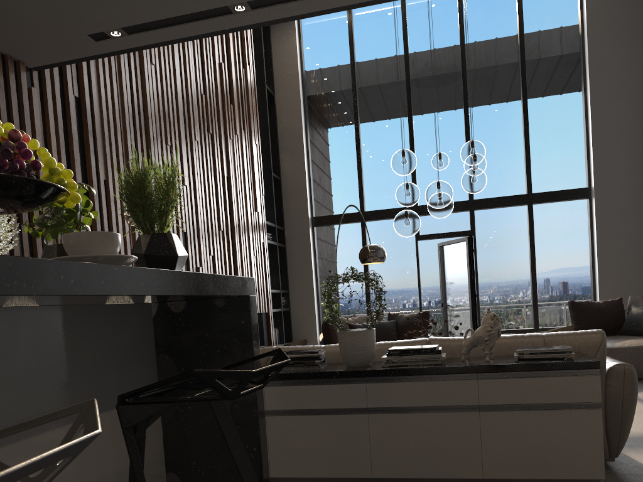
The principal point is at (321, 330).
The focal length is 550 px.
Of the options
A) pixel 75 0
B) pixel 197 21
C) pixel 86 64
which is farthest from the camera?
pixel 86 64

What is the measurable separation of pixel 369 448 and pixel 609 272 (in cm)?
656

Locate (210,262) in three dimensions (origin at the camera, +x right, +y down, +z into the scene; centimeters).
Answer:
(-118, -72, 581)

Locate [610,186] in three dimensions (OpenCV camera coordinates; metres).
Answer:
(4.17, -2.07, 7.92)

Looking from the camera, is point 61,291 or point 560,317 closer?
point 61,291

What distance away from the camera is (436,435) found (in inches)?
113

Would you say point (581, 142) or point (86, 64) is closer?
point (86, 64)

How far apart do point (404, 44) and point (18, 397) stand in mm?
9044

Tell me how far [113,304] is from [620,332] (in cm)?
698

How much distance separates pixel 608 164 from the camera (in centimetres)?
790

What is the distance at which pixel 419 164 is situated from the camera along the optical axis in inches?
345

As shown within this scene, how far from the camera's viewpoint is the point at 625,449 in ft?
11.6

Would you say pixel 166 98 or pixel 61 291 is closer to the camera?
pixel 61 291

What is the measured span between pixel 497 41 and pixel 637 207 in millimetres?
3273

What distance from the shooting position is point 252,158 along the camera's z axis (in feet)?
23.7

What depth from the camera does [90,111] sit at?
12.8 feet

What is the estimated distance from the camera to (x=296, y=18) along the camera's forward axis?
9.95 ft

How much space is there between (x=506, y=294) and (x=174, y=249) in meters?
7.94

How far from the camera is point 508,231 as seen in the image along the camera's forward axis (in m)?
8.53

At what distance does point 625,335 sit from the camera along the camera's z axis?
687cm

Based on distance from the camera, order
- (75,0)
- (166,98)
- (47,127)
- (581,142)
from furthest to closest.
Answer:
(581,142) → (166,98) → (47,127) → (75,0)

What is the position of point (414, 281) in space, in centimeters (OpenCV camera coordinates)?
(150, -79, 891)

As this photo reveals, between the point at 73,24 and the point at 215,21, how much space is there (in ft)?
2.45
